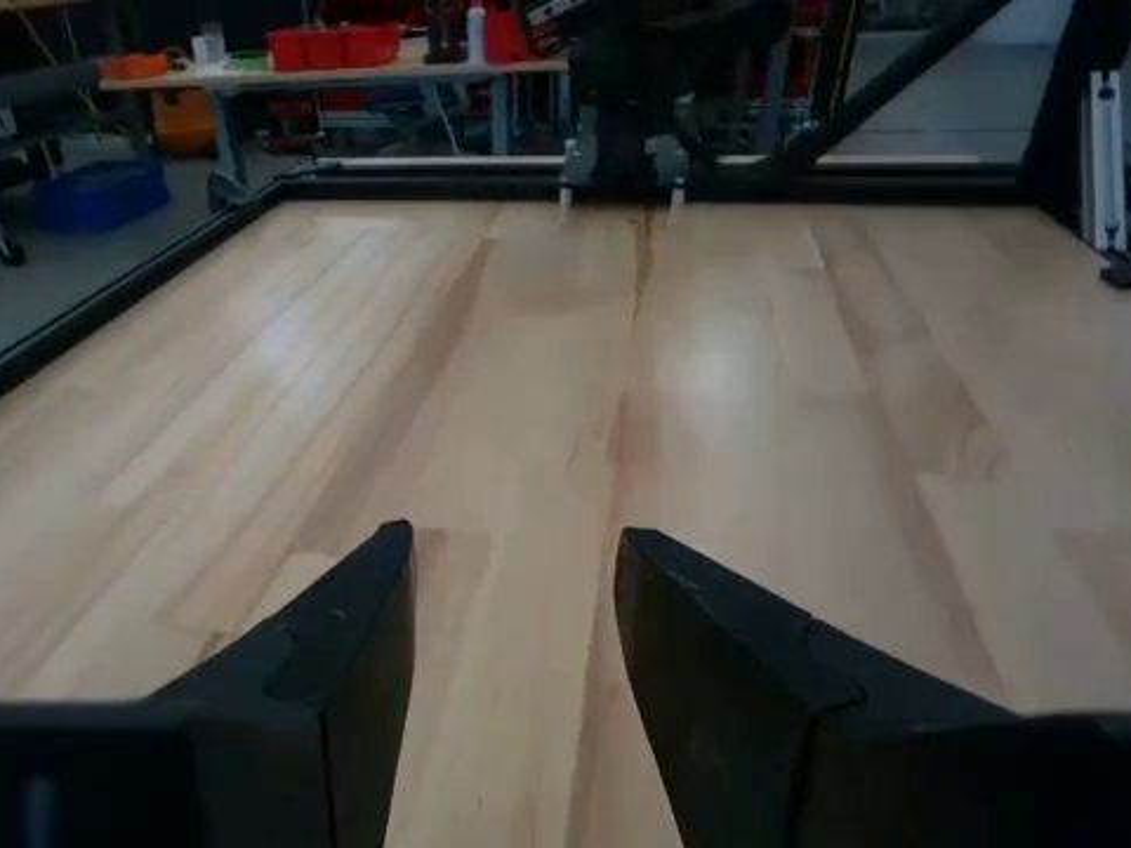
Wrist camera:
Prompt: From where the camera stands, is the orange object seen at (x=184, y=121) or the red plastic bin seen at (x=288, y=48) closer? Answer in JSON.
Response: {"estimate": "red plastic bin"}

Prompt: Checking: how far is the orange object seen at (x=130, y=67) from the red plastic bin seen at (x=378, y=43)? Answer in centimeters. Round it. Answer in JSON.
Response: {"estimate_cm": 104}

